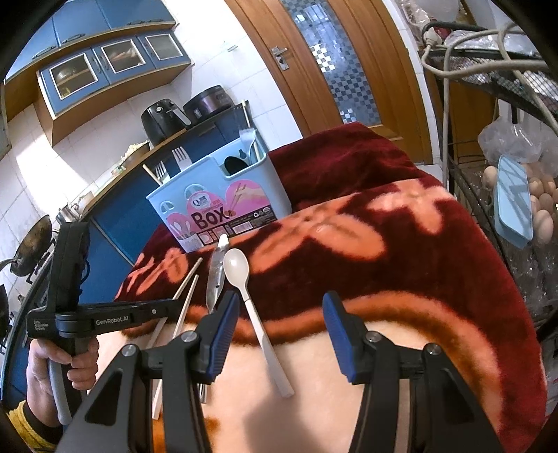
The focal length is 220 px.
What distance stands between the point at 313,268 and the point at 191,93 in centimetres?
177.8

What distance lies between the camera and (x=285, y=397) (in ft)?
0.355

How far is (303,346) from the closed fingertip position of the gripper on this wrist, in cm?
3.6

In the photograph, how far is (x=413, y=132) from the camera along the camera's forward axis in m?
1.029

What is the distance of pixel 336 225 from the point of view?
0.673ft

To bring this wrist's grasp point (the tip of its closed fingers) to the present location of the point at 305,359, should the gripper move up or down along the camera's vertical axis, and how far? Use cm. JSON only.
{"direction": "down", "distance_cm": 3.9}

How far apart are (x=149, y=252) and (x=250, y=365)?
1.333ft

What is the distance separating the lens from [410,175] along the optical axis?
21.0 centimetres

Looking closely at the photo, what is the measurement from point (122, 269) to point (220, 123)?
944 millimetres

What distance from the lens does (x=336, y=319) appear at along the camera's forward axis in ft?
0.302

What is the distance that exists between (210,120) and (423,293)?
1241 millimetres

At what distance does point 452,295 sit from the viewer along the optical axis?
0.338ft

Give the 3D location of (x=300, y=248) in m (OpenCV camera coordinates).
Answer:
(0.020, 0.006, 0.206)

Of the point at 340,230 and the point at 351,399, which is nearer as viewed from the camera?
the point at 351,399

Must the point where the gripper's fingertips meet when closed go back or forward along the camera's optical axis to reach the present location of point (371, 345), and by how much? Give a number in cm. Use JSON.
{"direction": "back", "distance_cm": 5.8}

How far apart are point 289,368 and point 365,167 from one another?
25.8 centimetres

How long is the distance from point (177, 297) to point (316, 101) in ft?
4.502

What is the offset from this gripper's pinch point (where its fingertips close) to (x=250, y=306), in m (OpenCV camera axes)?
(-0.025, 0.016, 0.041)

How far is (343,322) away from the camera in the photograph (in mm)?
87

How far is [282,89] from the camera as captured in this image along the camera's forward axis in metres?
1.134

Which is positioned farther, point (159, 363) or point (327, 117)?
point (327, 117)

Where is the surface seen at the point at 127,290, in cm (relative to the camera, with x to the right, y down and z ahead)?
(-29.4, 9.4, 33.1)

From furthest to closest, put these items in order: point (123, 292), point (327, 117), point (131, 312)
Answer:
point (327, 117) > point (123, 292) > point (131, 312)

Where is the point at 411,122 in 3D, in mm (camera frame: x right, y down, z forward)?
(823, -747, 992)

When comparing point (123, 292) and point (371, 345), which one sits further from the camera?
point (123, 292)

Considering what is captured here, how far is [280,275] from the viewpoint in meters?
0.192

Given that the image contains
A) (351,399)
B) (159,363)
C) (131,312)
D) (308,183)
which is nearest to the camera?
(159,363)
